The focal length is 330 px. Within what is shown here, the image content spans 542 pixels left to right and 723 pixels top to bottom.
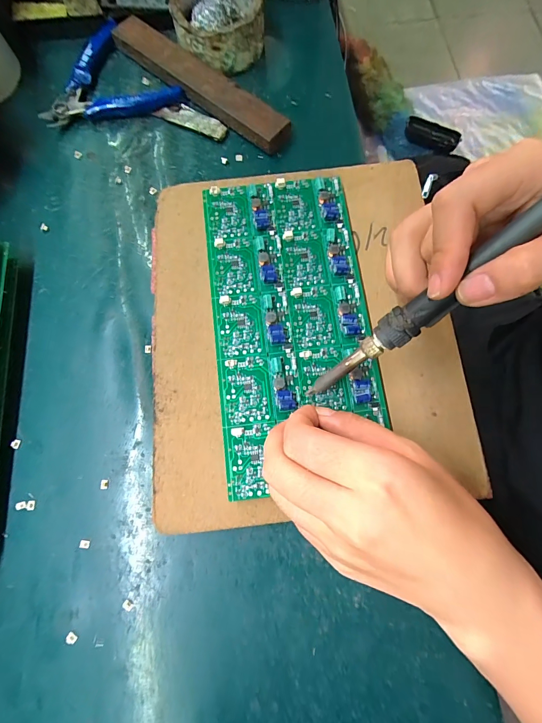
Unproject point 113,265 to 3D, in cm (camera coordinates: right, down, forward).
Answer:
(-12.9, -7.9, 27.0)

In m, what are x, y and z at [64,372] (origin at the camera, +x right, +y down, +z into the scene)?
(-0.155, 0.009, 0.248)

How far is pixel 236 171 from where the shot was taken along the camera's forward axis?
0.30 m

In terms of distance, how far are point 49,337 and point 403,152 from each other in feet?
2.66

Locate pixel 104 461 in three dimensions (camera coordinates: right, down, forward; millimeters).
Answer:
(-118, 71, 234)

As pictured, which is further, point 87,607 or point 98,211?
point 98,211

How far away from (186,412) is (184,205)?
16.4cm

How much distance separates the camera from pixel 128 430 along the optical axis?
23.9 cm

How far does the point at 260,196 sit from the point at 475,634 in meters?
0.29

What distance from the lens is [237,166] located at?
0.30 meters

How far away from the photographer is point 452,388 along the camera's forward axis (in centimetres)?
22.5

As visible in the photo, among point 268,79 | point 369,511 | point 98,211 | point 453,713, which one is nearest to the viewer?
point 369,511

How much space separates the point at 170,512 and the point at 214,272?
0.539ft

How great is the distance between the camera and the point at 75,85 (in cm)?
31.3

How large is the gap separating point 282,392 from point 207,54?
32.8 centimetres

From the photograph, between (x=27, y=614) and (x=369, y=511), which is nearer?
(x=369, y=511)

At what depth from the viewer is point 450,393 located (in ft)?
0.74

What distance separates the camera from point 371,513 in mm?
138

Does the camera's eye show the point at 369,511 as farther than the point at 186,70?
No

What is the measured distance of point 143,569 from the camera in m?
0.22

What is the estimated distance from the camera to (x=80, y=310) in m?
0.26

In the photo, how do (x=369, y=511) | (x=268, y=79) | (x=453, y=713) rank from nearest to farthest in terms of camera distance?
(x=369, y=511), (x=453, y=713), (x=268, y=79)

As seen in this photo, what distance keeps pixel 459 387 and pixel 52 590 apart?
301 mm
